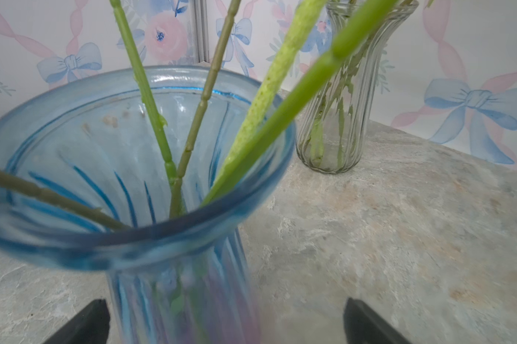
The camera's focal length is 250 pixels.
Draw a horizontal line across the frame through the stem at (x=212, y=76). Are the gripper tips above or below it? below
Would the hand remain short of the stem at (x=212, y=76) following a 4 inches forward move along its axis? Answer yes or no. no
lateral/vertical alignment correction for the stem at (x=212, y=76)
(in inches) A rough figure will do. 0 to the left; 3 up
